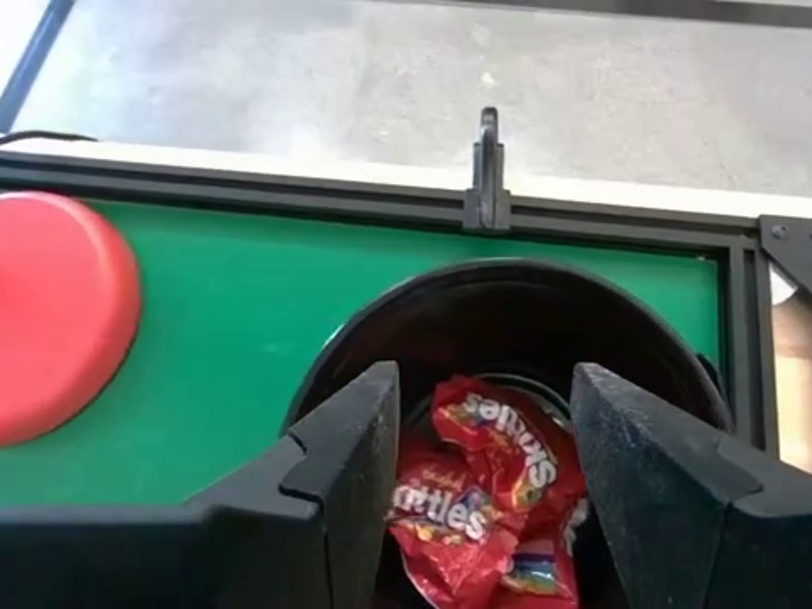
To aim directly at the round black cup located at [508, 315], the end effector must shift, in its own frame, down.
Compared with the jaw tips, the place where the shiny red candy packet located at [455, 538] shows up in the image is lower.
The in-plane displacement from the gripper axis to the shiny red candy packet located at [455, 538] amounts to 0.8 centimetres left and 11.7 centimetres down.
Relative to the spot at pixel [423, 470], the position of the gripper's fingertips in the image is higher.
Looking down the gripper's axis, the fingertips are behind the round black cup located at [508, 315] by 11.7 centimetres.
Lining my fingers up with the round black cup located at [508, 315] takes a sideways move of 1.4 centimetres right.
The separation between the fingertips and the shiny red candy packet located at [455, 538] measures 14.4 centimetres.
